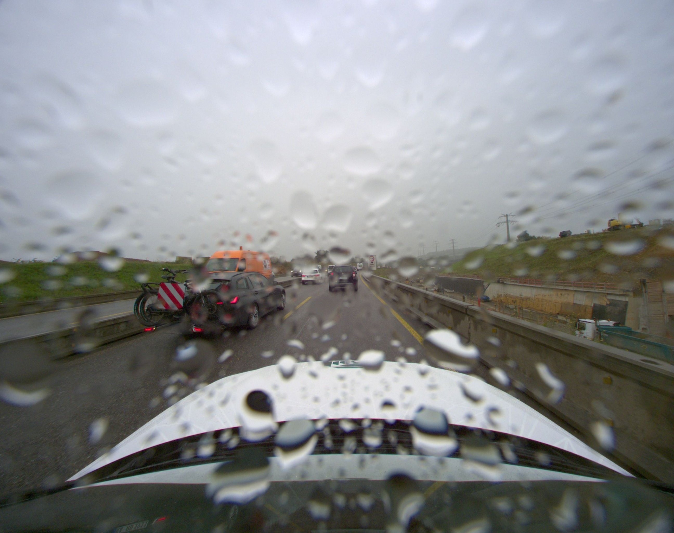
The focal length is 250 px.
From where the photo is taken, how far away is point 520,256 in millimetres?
77509

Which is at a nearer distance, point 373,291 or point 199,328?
point 199,328

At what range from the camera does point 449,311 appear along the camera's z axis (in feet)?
16.6

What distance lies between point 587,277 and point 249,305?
6012 centimetres

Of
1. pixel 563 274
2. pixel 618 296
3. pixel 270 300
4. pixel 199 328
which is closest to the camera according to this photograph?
pixel 199 328

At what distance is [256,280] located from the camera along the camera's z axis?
7.14 m

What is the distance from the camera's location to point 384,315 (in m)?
33.5

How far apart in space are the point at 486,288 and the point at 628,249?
2792 centimetres

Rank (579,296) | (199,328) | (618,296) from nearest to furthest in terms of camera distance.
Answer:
1. (199,328)
2. (618,296)
3. (579,296)

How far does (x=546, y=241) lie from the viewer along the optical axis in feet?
257

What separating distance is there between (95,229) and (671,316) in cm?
5531

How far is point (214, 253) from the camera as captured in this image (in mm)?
4971

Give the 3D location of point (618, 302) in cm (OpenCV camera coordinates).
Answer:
(3787, 507, 3450)

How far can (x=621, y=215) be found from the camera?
186ft

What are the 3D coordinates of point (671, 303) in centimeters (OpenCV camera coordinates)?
(4279, 495, 3276)

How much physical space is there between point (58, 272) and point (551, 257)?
276ft

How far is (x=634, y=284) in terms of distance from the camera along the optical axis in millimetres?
35746

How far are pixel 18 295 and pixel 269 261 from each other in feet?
45.7

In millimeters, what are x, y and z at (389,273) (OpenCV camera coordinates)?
(6514, 1087, 34115)

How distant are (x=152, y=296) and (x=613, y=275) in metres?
58.5

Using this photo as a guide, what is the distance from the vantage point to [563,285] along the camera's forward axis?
48.0 m

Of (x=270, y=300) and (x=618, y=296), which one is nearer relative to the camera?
(x=270, y=300)

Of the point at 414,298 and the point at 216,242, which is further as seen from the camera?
the point at 414,298
